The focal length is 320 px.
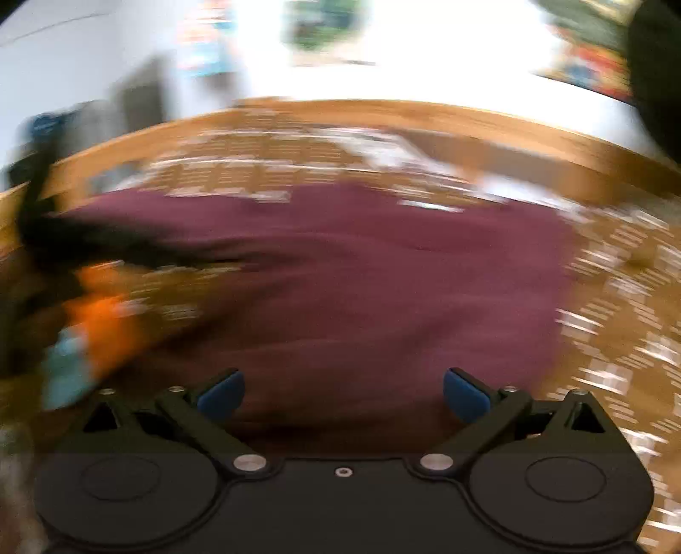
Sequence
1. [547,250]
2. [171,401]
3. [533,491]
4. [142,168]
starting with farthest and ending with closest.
1. [142,168]
2. [547,250]
3. [171,401]
4. [533,491]

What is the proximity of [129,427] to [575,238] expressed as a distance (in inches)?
14.92

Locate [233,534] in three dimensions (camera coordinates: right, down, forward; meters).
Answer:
(-0.017, 0.036, 0.036)

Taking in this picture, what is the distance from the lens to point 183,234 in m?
0.381

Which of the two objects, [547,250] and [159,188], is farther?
[159,188]

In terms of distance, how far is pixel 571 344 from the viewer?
21.5cm

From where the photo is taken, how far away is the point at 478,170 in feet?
1.603

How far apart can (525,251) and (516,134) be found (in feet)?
0.884

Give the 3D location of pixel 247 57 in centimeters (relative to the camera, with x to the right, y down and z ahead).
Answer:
(-28.4, -68.4, 70.4)

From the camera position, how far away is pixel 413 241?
34.8cm

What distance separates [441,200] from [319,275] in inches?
7.87

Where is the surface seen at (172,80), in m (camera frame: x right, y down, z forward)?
(-0.716, -0.884, 0.951)

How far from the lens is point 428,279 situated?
30.5 centimetres

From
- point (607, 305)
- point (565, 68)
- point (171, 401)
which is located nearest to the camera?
point (171, 401)

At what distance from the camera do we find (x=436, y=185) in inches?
18.28

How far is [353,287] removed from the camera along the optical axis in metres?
0.318

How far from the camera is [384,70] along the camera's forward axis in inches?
21.21

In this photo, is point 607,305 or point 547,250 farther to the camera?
point 547,250

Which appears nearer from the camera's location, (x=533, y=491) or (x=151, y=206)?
(x=533, y=491)

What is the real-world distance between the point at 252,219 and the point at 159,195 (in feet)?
0.551

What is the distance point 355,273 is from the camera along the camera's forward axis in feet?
1.091

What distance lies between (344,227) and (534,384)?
0.292 metres

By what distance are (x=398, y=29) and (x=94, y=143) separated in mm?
2028
